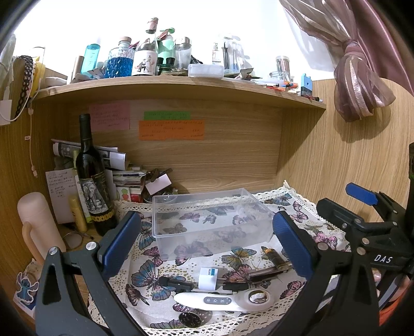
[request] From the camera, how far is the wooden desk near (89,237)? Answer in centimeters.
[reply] 29.0 centimeters
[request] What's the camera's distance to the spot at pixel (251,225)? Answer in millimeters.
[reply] 296 millimeters
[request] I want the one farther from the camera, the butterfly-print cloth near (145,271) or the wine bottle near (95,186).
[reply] the wine bottle
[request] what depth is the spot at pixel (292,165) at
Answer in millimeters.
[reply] 530 millimeters
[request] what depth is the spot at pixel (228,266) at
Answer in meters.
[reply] 0.262 meters
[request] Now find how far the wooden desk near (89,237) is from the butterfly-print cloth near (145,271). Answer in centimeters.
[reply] 19.0 centimeters
